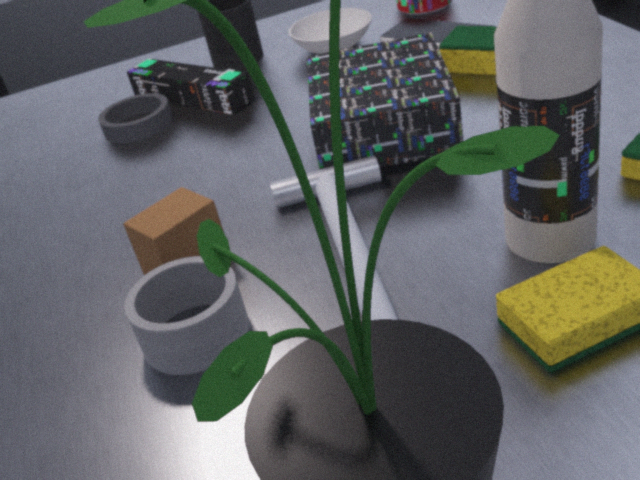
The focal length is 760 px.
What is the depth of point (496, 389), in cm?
37.8
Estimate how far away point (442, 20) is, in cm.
111.2
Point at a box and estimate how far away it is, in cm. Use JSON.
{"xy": [386, 102], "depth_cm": 78.4}
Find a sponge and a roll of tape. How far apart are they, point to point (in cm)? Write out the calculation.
Sponge: at (573, 307), depth ≈ 54.1 cm
Roll of tape: at (177, 297), depth ≈ 66.0 cm
Gap in the image plane ≈ 30.4 cm
Depth gap = 66.0 − 54.1 = 11.9 cm
Distance = √(gap in the image plane² + depth gap²) = √(30.4² + 11.9²) = 32.6 cm
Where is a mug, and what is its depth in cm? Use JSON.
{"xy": [243, 27], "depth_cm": 107.6}
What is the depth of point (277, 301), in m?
0.66
